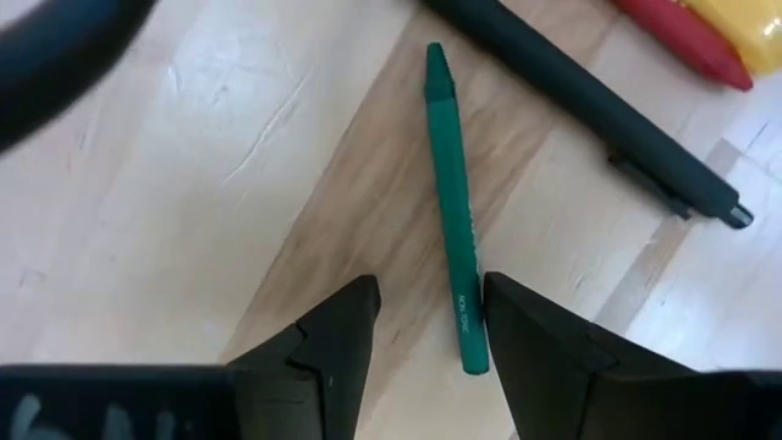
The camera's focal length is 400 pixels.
- fingers to the green crayon at pixel (452, 197) how far
- 3.2 centimetres.
